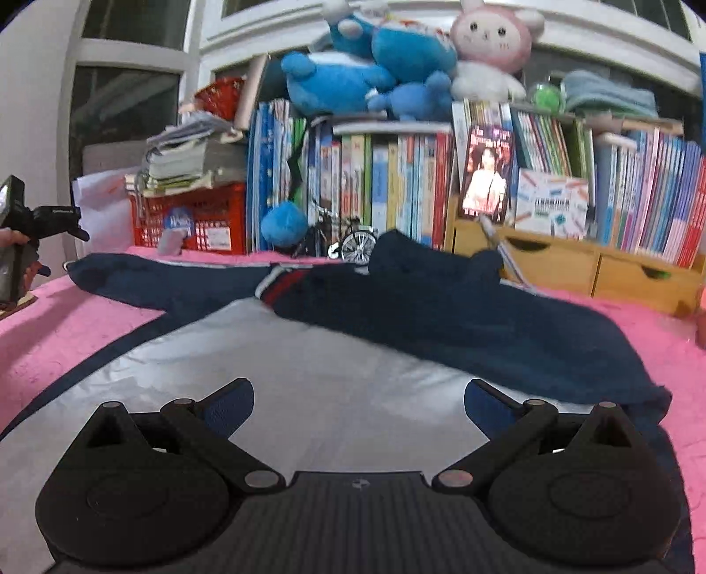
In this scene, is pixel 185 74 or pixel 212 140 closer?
pixel 212 140

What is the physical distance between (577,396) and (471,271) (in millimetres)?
236

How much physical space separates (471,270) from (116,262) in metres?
0.577

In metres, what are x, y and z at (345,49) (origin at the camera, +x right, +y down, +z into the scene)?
(-0.025, -0.460, 0.466)

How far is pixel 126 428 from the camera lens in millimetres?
63

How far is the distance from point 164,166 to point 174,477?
0.687 meters

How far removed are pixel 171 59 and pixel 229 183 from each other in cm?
56.2

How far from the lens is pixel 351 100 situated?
491 mm

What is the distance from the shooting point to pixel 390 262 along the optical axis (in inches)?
17.96

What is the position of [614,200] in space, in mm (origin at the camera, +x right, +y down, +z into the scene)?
(403, -166, 390)

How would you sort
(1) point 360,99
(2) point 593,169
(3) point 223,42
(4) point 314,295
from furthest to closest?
(3) point 223,42 → (1) point 360,99 → (2) point 593,169 → (4) point 314,295

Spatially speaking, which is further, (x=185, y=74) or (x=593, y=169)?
(x=185, y=74)

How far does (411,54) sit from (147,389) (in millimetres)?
571

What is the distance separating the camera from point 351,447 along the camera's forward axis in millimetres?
176

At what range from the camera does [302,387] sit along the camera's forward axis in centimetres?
22.6

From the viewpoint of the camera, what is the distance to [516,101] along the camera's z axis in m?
0.460

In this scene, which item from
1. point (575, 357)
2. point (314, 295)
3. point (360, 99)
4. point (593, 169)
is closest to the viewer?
point (575, 357)

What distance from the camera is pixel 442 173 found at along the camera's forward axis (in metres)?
0.466

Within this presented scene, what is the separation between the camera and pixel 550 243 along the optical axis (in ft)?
1.429

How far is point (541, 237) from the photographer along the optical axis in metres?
0.439

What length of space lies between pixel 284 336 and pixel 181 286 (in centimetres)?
19.5

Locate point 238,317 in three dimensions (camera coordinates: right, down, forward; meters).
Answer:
(-0.126, 0.012, 0.327)

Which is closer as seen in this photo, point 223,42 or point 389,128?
point 389,128
